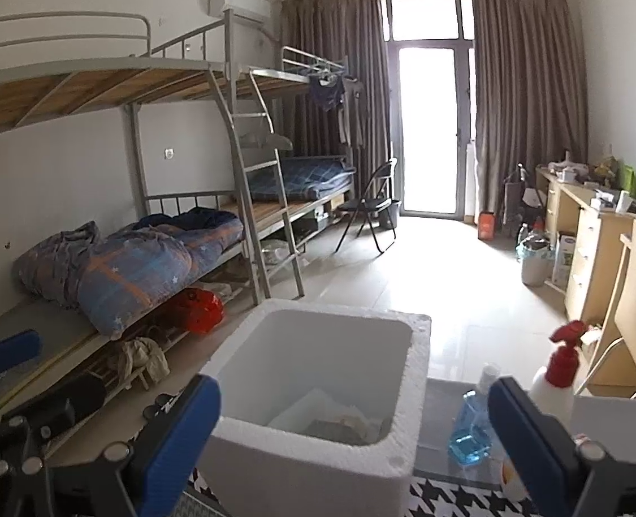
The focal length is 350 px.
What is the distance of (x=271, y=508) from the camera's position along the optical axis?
221 millimetres

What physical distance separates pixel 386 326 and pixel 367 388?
7.1 centimetres

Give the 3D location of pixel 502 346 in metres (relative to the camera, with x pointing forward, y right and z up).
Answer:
(1.595, 0.963, -0.455)

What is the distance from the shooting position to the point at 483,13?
2562mm

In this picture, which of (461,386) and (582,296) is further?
(582,296)

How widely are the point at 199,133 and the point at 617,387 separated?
3.488 m

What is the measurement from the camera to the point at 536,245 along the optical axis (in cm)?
209.9

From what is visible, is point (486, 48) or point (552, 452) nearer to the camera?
point (552, 452)

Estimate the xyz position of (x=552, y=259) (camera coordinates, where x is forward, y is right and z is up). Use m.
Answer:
(2.028, 1.626, 0.019)

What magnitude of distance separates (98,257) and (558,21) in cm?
415.6

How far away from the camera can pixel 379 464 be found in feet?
0.542

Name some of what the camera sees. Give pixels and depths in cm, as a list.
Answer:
- box (319,461): 17.1 cm
- red trigger (558,370): 20.9 cm

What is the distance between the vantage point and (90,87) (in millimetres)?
1327

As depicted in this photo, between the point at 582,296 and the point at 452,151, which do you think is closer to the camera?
the point at 582,296

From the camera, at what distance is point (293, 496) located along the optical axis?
197 millimetres

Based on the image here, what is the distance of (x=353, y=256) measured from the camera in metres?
2.862

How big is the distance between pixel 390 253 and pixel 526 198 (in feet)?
4.284

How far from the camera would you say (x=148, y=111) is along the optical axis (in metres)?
2.297
